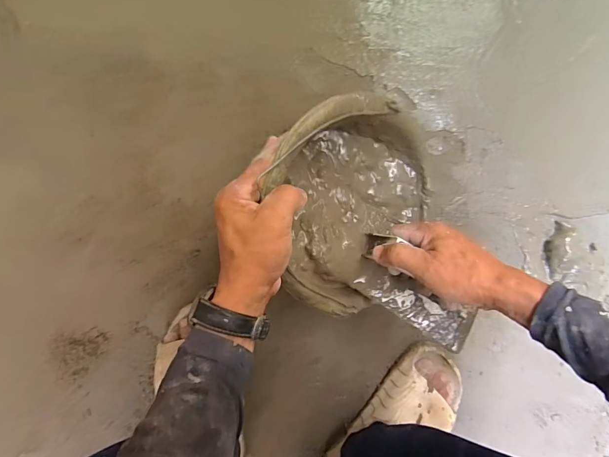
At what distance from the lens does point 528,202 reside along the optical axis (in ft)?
1.991

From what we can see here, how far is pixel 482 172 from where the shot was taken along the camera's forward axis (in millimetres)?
595

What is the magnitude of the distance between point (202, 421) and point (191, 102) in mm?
455

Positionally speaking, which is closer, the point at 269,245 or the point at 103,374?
the point at 269,245

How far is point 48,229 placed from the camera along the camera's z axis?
557 mm

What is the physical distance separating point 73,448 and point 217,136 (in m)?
0.509

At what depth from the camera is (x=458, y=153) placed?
1.937 ft

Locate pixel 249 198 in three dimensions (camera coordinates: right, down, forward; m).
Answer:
(-0.047, -0.027, 0.316)

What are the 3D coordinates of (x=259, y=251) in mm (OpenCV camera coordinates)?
(-35, 18, 293)

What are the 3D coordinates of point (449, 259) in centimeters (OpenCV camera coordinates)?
(13.9, 3.0, 33.3)

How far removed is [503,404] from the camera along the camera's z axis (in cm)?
61.7

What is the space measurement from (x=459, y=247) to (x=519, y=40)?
1.598 feet

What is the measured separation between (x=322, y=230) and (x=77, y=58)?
0.472m

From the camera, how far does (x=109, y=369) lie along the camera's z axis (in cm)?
57.1

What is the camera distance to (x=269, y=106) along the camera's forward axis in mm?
582

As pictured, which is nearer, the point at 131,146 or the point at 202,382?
the point at 202,382

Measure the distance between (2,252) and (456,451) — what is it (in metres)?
0.648

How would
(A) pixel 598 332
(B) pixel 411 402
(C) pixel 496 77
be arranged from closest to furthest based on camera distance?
(A) pixel 598 332 → (B) pixel 411 402 → (C) pixel 496 77

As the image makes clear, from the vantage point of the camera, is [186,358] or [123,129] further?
[123,129]

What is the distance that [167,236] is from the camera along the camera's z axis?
57.3 cm

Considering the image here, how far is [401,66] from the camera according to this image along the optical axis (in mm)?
582

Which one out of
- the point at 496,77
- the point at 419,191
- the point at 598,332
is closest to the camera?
the point at 598,332

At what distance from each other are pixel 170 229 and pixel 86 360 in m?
0.226
